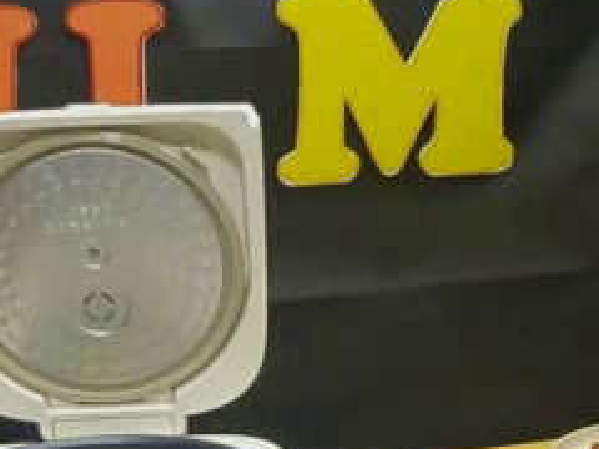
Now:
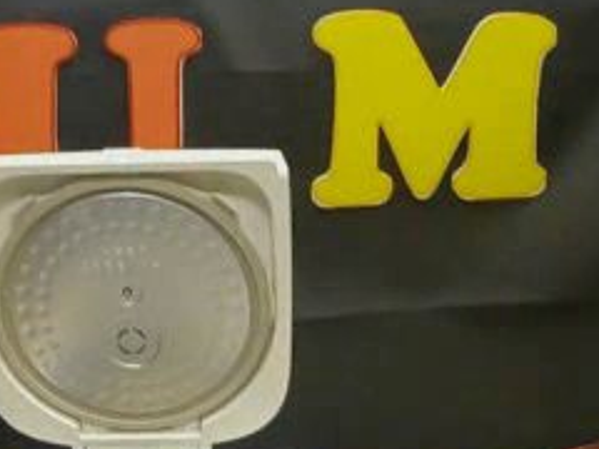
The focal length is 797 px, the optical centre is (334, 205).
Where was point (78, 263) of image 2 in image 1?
[42, 224]
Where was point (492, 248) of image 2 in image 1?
[461, 224]
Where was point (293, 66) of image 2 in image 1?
[257, 42]
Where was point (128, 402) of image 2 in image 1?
[96, 374]
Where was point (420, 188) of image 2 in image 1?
[387, 164]
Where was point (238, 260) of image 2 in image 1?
[209, 217]
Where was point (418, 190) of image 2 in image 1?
[384, 167]
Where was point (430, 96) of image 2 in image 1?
[395, 70]
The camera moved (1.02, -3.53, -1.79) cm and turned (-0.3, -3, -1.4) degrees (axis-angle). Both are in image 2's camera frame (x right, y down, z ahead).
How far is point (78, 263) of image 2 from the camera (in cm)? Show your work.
In image 1: (42, 224)
Lens distortion: too large to triangulate
Depth ≈ 49.8 cm
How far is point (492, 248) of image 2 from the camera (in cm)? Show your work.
In image 1: (461, 224)
Lens distortion: too large to triangulate
Depth ≈ 100.6 cm
